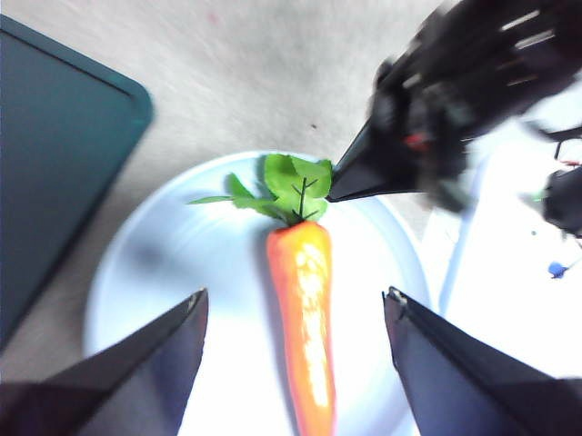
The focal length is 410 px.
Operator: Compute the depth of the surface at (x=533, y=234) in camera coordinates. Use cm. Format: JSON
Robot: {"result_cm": 38}
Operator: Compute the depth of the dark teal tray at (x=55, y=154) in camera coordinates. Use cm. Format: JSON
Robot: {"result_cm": 31}
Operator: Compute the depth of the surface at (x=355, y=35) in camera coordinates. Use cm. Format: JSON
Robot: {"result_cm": 40}
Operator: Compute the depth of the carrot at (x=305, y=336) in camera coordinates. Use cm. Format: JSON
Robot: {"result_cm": 27}
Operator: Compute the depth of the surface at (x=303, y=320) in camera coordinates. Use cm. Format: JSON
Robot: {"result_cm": 27}
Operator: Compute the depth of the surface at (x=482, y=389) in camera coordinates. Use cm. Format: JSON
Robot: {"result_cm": 8}
